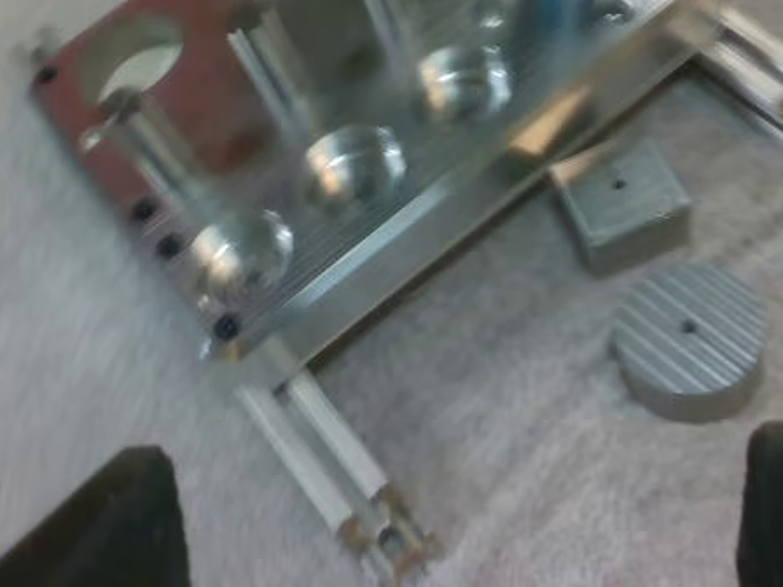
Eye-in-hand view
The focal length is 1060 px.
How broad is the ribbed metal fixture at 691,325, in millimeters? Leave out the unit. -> 49
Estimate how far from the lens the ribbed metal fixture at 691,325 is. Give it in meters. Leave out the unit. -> 0.363
